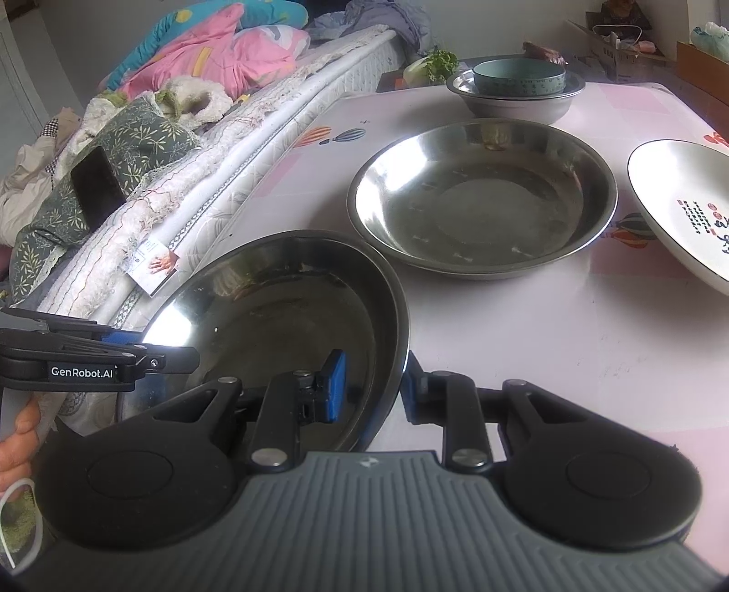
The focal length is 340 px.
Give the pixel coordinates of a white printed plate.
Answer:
(684, 210)

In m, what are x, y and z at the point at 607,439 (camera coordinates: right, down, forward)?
(0.050, 0.034, 0.053)

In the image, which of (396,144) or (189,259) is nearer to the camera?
(396,144)

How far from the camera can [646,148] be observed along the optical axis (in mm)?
200

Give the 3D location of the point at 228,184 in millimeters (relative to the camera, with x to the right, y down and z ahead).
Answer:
(-227, -151, 501)

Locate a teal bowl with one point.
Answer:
(520,78)

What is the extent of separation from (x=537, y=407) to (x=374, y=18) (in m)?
1.60

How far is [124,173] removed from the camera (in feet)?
1.37

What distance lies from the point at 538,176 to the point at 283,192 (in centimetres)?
26.1

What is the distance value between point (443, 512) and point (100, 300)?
15.34 inches

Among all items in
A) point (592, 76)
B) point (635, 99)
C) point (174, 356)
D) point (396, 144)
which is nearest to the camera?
point (174, 356)

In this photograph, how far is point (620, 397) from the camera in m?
0.13

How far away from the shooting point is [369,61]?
1023 mm

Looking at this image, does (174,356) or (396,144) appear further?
(396,144)

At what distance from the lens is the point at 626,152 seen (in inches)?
10.05

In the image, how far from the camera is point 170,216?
0.38 metres

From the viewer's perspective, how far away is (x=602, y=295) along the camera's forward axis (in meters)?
0.17

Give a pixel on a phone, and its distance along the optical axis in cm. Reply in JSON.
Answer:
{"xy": [98, 185], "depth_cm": 40.6}

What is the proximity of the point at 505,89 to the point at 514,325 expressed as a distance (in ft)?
0.88

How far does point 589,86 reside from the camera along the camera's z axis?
383mm

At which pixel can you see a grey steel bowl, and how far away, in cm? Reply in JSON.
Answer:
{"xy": [515, 103], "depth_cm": 28.9}
